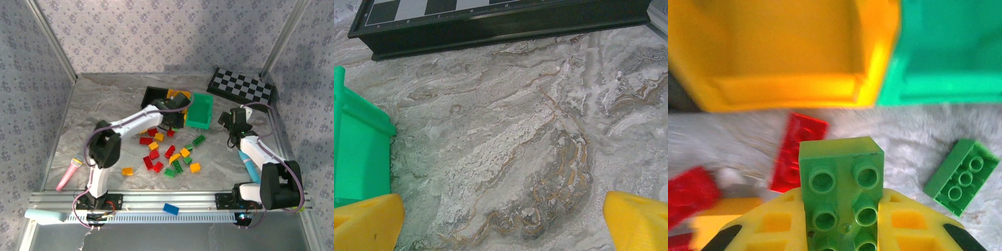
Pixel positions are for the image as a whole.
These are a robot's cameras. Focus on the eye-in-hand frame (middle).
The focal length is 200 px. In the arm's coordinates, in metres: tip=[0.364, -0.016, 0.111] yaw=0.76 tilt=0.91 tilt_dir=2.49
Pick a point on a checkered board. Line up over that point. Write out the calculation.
Checkered board: pixel (490, 26)
Going straight down, the gripper lands at: (525, 212)
Error right in the picture: about -0.024 m
Error up in the picture: about 0.202 m
Picture right, in the arm's axes = (cos(yaw), sin(yaw)) = (cos(0.76), sin(0.76)) = (0.725, 0.689)
Picture up, in the arm's axes = (-sin(yaw), cos(yaw)) = (-0.689, 0.725)
Move = error right * picture right + error up * picture up = -0.024 * (0.725, 0.689) + 0.202 * (-0.689, 0.725) = (-0.157, 0.130) m
New position = tip + move = (0.364, -0.016) + (-0.157, 0.130) = (0.207, 0.114) m
Length of the move = sqrt((-0.157)^2 + 0.130^2) = 0.204 m
Already lined up (within 0.02 m)? 0.204 >= 0.02, so no
